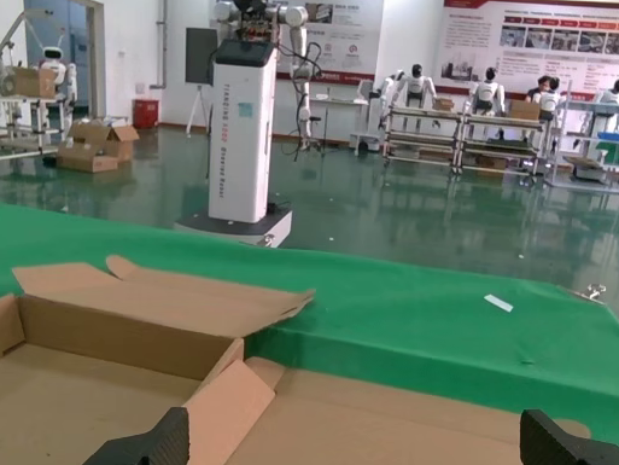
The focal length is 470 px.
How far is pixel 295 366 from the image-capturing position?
1.647ft

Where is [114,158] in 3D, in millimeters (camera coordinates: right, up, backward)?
(-2021, 762, -4903)

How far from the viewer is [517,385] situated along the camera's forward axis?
18.29 inches

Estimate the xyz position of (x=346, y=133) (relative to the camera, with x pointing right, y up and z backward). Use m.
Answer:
(0.522, 1.376, -6.554)

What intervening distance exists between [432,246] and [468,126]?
119.93 inches

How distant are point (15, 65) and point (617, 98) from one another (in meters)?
6.753

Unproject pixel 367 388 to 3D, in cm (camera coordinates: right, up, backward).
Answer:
(5.7, -15.4, -46.9)

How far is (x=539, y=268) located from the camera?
3057 mm

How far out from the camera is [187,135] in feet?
21.968

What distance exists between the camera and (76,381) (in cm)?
44.7

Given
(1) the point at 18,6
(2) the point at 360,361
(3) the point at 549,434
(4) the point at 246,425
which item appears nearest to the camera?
(3) the point at 549,434

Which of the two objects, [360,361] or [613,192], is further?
[613,192]

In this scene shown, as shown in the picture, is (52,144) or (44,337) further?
(52,144)

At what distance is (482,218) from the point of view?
4.109m

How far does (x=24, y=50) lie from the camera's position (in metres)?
5.208

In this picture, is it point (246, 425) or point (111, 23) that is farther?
point (111, 23)

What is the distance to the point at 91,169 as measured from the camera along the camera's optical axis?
15.396ft

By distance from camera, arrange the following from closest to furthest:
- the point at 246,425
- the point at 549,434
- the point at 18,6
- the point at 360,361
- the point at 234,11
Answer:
the point at 549,434
the point at 246,425
the point at 360,361
the point at 234,11
the point at 18,6

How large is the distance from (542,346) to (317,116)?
6242 millimetres

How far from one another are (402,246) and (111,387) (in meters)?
2.952

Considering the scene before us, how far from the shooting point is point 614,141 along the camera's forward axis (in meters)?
5.260

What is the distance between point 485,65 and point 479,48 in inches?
9.07

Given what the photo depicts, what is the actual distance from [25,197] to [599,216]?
5.040 meters
